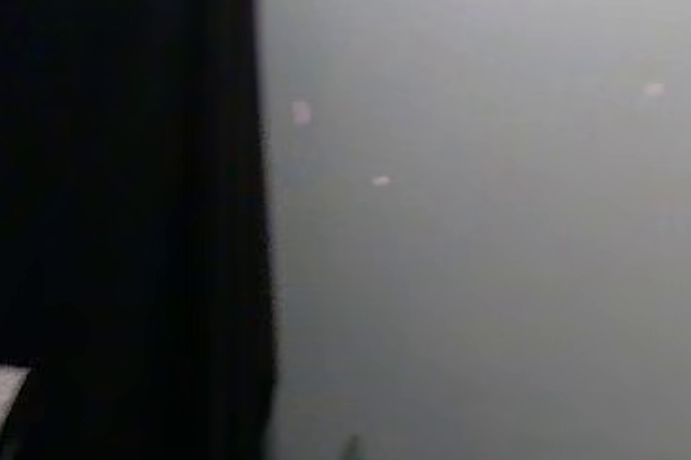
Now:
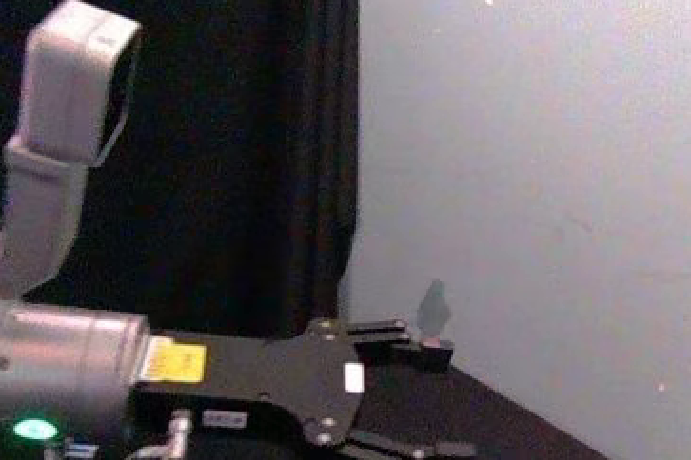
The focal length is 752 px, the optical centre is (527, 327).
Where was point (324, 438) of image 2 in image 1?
out of view
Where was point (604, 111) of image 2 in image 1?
[486, 292]
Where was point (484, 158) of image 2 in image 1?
[388, 325]
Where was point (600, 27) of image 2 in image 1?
[477, 218]
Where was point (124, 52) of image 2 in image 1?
[11, 407]
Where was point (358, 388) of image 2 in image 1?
out of view
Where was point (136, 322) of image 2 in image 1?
out of view
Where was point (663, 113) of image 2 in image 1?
[535, 298]
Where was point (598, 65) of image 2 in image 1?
[478, 251]
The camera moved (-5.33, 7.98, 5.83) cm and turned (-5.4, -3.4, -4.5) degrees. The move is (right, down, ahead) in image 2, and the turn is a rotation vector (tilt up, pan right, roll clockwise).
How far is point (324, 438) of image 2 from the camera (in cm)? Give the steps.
In image 1: out of view, so can't triangulate
Depth by eye ≈ 31.9 cm
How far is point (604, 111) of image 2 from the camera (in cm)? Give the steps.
In image 1: (486, 292)
Lens distortion: small
With the camera's turn undone = (486, 292) rotated by (5.4, 3.4, 4.5) degrees = (536, 219)
Parallax in y = 219 - 111 = 108 px
Pixels from centre = 219 - 327 = -108 px
Depth = (focal length · move down - pixels from centre · move ahead) / parallax = (752 · 7.98 - (-108) · 5.83) / 108 = (6000.96 - (-629.64)) / 108 = 6630.6 / 108 = 61.4 cm
